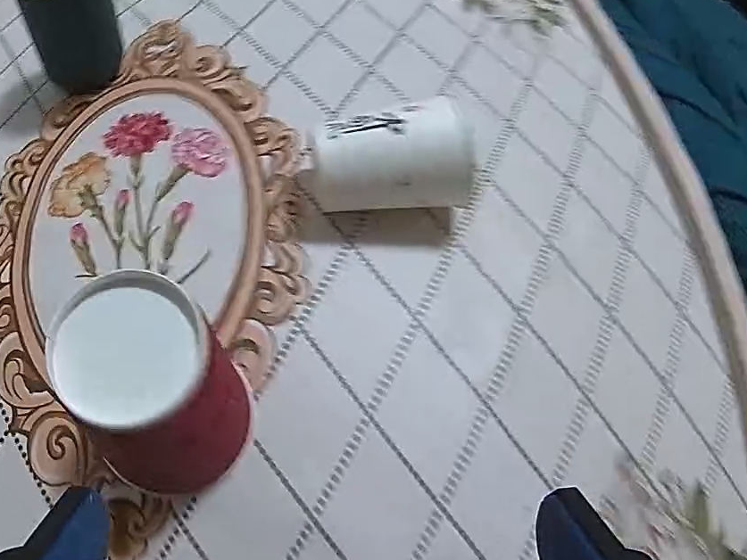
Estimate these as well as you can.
Q1. Could you tell me how long the small white cup located at (x=406, y=157) is in the real world (centimetres)? Roughly is fine. Spell it out.
A1. Nine centimetres.

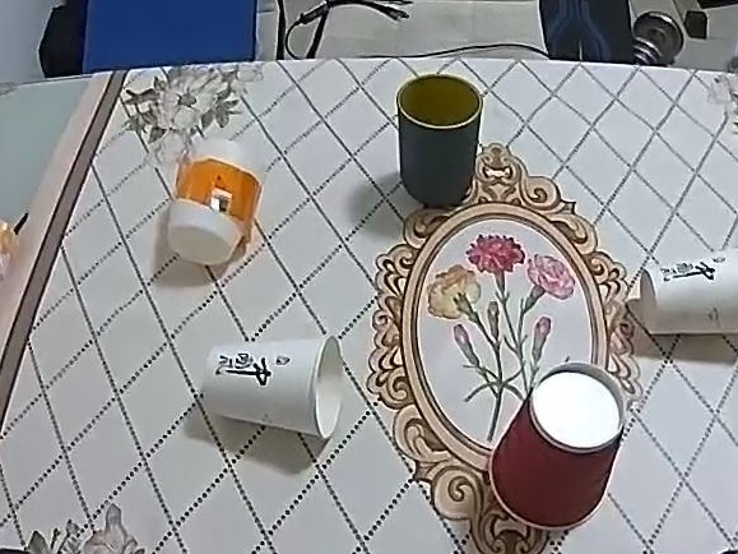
Q2. Could you tell me how long the dark cup located at (x=440, y=106) is in the real world (centimetres)? Roughly is fine. Spell it out.
A2. Twelve centimetres.

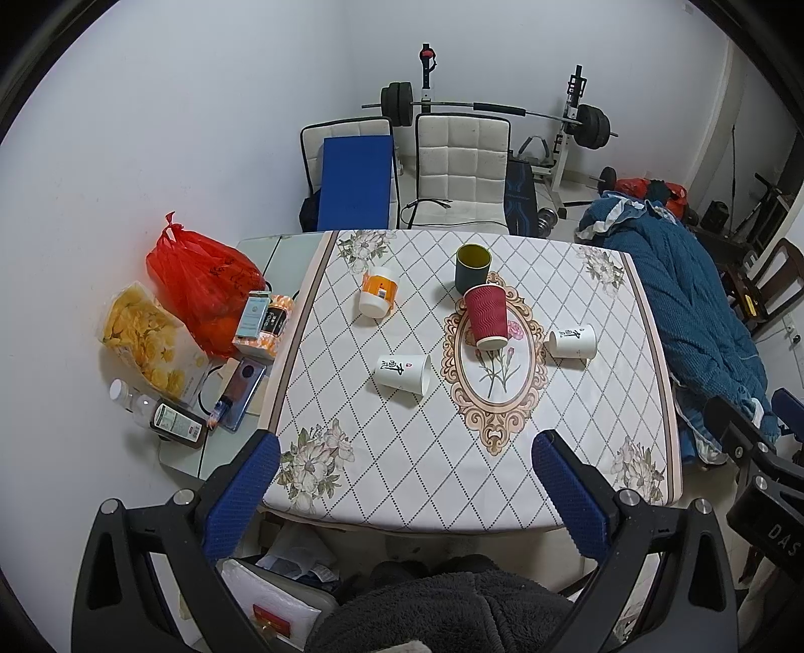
Q3. Could you tell me how long the red ribbed paper cup located at (x=484, y=300) is in the real world (centimetres)? Roughly is fine. Spell it out.
A3. Thirteen centimetres.

